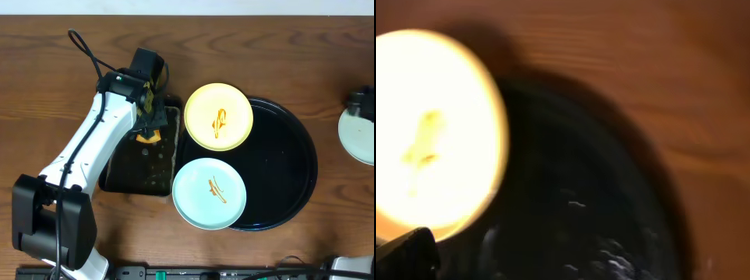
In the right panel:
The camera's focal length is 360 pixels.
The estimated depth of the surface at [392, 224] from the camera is 13.8 in.
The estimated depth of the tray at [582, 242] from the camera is 11.3 in.
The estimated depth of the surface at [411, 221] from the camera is 13.7 in.
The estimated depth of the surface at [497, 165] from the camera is 12.3 in.
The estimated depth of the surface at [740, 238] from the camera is 9.6 in.
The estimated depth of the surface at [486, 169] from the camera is 12.6 in.
